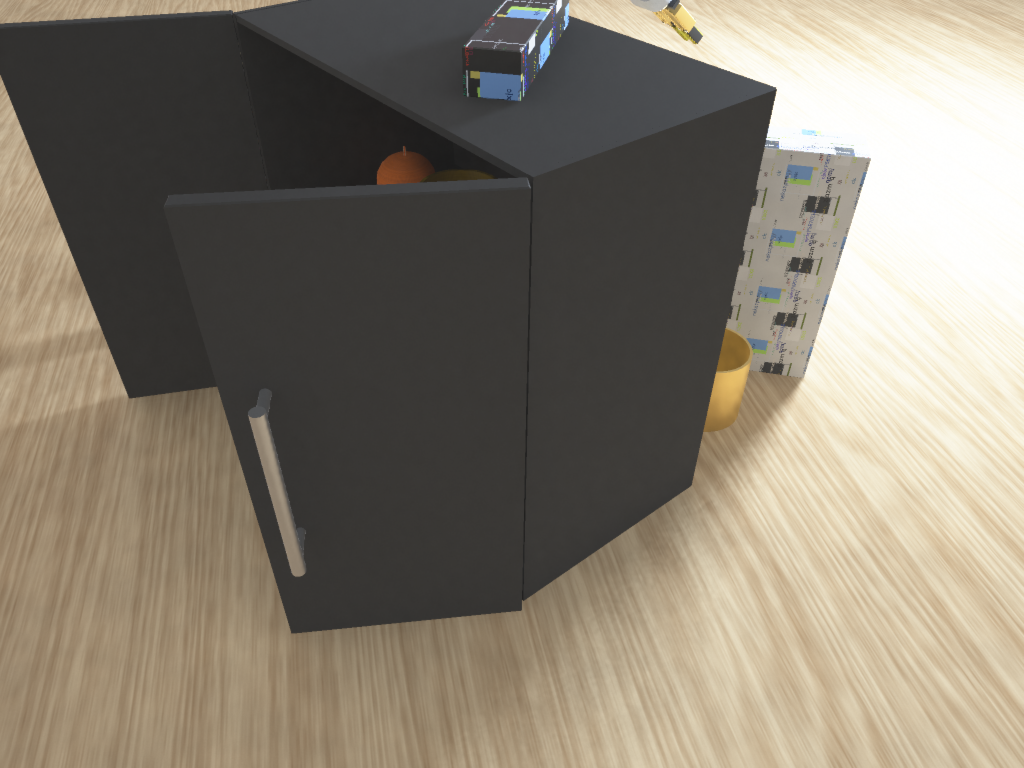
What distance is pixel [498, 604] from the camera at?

around 713 millimetres

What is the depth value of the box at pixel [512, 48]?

around 541 millimetres

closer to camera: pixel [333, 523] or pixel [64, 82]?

pixel [333, 523]

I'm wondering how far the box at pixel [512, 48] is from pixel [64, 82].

around 437 millimetres

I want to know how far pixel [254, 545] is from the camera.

around 782 millimetres

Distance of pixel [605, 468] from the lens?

around 705 millimetres

